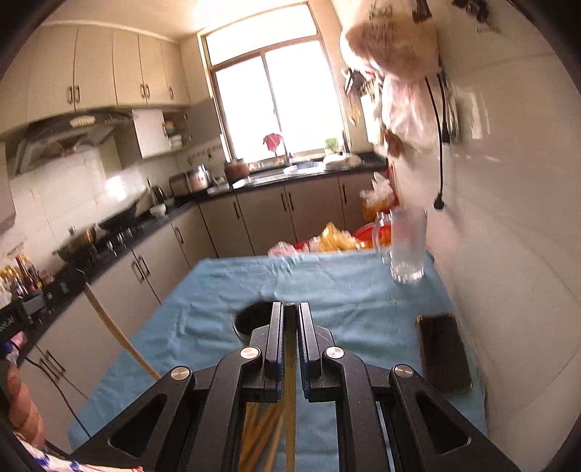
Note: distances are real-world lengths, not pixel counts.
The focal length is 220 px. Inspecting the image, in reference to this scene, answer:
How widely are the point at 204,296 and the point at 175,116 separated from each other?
2.181 metres

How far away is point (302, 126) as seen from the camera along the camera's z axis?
184.3cm

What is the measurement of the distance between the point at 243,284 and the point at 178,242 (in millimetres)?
1105

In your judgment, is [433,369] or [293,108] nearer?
[433,369]

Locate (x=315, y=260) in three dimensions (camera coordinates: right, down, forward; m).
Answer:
(0.079, 0.027, 0.605)

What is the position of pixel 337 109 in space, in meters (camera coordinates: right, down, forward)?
(0.455, -1.274, 1.686)

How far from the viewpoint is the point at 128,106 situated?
1072mm

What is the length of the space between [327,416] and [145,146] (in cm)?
193.8

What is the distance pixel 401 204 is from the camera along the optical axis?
109.7 centimetres

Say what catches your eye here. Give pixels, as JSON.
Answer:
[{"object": "clear glass", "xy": [406, 247]}]

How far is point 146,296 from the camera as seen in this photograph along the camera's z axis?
1121 mm

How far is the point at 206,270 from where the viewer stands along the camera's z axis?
685 mm

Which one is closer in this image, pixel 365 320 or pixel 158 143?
pixel 365 320

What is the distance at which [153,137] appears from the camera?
4.739 ft

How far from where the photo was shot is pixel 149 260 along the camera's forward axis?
1.175 metres

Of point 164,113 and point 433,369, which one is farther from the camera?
point 164,113

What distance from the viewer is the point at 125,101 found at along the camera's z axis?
1009 mm

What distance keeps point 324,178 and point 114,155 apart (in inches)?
68.66
